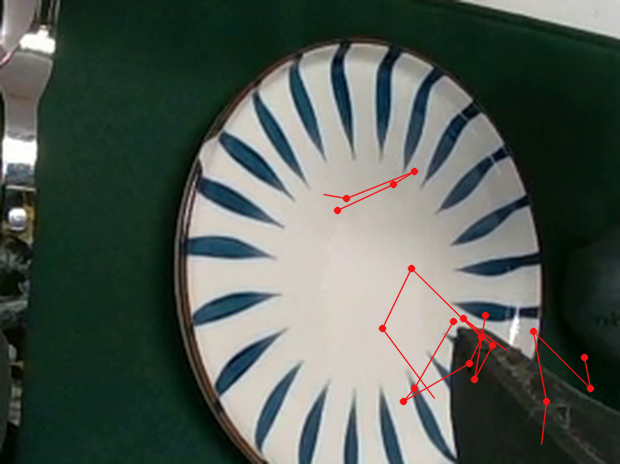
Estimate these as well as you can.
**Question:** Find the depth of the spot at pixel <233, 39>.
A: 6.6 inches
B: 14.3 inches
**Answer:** B

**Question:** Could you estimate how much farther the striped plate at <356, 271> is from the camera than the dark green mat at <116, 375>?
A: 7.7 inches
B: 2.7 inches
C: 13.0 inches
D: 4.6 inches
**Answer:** B

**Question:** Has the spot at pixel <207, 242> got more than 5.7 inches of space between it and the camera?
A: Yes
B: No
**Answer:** A

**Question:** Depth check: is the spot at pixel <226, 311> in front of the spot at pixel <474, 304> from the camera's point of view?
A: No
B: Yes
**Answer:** B

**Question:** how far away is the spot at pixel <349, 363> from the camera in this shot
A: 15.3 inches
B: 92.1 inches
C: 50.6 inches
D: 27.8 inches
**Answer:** A

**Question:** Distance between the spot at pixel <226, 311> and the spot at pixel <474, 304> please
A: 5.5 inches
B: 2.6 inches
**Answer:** A

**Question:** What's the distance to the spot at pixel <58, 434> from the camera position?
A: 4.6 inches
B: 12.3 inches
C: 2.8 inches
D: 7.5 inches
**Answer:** B

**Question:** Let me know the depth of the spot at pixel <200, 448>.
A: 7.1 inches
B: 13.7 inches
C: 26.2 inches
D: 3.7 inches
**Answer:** B

